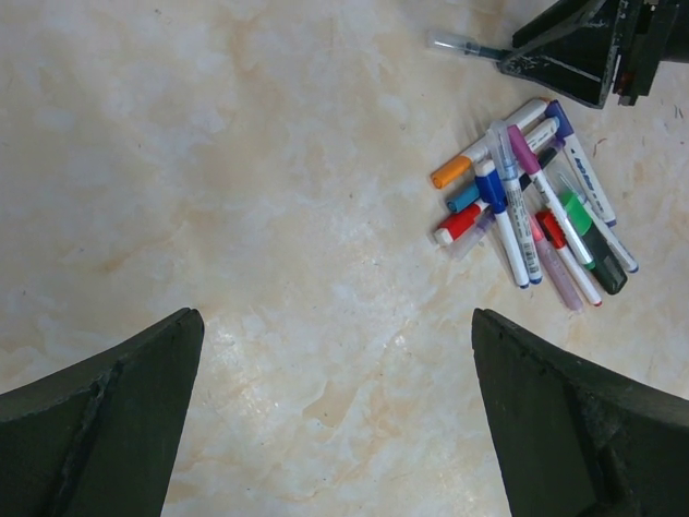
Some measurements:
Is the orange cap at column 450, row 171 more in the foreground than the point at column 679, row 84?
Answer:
Yes
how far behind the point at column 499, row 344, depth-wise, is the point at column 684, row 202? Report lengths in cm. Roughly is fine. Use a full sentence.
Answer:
The depth gap between the point at column 499, row 344 and the farther point at column 684, row 202 is 34 centimetres.
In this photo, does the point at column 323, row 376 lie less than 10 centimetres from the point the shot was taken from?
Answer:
No
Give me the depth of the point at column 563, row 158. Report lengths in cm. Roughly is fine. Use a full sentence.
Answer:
The depth at the point at column 563, row 158 is 40 centimetres.
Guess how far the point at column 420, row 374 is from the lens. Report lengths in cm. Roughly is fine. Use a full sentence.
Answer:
The depth of the point at column 420, row 374 is 35 centimetres.
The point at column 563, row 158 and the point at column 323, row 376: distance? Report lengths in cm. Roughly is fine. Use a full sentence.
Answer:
The point at column 563, row 158 and the point at column 323, row 376 are 27 centimetres apart.
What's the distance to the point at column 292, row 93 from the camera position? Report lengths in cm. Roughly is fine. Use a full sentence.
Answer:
Measured from the camera, the point at column 292, row 93 is 30 centimetres away.
